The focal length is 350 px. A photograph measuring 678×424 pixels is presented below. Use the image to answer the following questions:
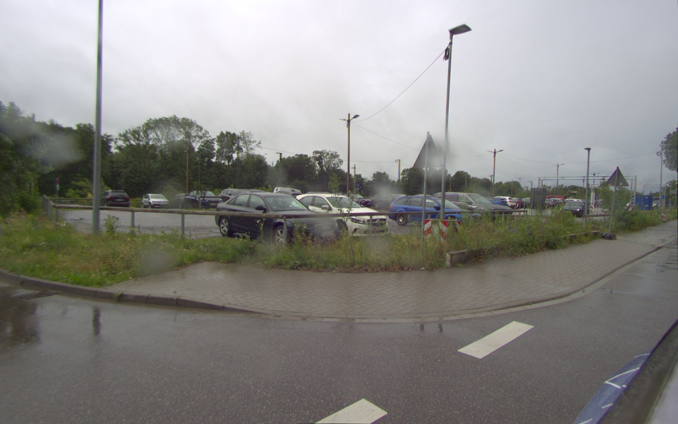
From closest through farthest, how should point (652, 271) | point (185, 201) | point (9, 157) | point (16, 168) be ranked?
point (652, 271) → point (9, 157) → point (16, 168) → point (185, 201)

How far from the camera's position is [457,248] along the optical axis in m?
8.50

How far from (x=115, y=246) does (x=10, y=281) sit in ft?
5.56

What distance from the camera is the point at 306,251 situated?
25.8 feet

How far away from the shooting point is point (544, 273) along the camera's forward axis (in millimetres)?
7301

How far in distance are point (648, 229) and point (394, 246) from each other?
68.1 ft

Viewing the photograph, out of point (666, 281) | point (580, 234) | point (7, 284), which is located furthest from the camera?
point (580, 234)

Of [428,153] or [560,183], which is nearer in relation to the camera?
[428,153]

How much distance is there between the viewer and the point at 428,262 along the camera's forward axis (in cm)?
767

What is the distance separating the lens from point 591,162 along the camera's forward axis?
67.9 ft

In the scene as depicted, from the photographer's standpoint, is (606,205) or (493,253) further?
(606,205)

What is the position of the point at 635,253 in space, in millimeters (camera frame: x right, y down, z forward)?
(8776, 1280, 10223)

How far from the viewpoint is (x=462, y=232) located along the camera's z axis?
1067 centimetres

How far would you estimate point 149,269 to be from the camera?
6.69 m

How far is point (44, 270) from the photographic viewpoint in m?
6.44

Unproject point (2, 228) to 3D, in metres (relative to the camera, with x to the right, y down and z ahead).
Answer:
(-8.96, 0.53, 9.47)

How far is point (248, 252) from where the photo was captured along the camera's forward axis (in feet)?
26.0

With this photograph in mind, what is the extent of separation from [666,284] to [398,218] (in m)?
11.0

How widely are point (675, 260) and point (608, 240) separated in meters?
4.96

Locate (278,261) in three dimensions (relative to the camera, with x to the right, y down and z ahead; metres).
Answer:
(-1.19, 1.10, 7.41)

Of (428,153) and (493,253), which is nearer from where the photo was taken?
(428,153)

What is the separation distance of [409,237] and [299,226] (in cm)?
282

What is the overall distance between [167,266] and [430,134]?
6284mm
